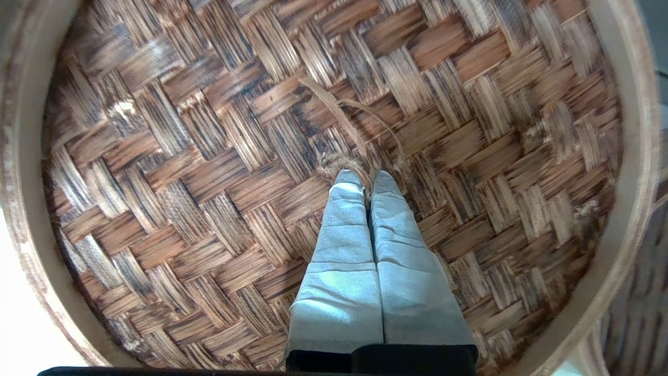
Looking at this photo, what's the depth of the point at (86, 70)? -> 131 millimeters
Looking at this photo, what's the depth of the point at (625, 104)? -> 143 millimeters
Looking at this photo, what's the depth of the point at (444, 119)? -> 141 millimeters
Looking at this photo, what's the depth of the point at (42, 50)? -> 126 millimeters
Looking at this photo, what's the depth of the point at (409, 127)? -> 140 millimeters
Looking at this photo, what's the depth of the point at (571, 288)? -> 164 millimeters
